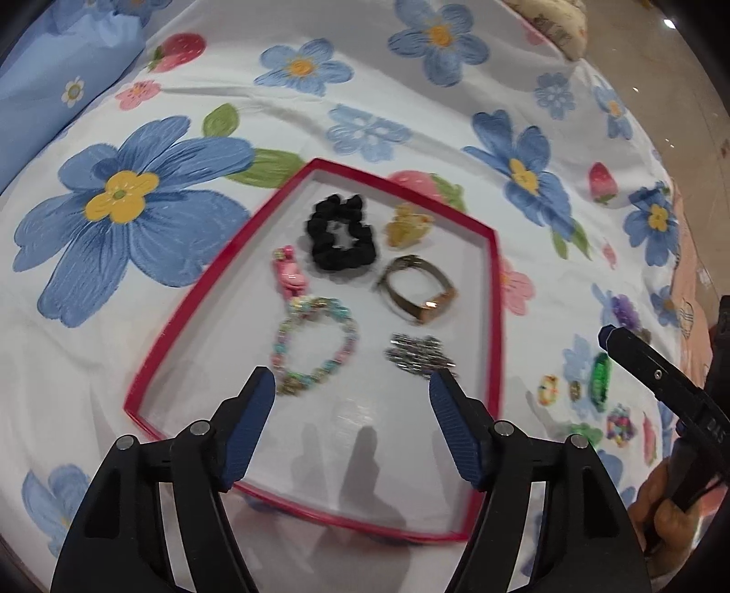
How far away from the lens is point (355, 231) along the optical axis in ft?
0.763

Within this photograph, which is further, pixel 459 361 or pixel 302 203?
pixel 302 203

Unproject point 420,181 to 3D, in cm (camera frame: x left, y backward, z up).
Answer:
(-8.4, -31.6, 14.6)

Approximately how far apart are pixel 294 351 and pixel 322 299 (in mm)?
44

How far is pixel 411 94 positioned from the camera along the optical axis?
359 millimetres

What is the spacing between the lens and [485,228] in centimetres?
27.3

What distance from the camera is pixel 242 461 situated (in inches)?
2.84

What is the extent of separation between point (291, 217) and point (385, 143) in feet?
0.624

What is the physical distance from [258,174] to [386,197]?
135 mm

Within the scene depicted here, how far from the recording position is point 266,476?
0.133m

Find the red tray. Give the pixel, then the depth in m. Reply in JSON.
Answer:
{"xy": [495, 292], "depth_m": 0.227}

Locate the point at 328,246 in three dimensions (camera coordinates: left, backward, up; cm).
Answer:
(1.9, -21.8, 4.3)

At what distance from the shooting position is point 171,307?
0.534 ft

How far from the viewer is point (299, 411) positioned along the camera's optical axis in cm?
15.9

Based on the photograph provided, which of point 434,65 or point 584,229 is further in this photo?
point 584,229

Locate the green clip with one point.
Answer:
[600, 381]

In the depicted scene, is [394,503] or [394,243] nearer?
[394,503]

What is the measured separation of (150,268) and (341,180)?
20.6 centimetres

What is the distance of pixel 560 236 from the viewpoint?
1.214 feet
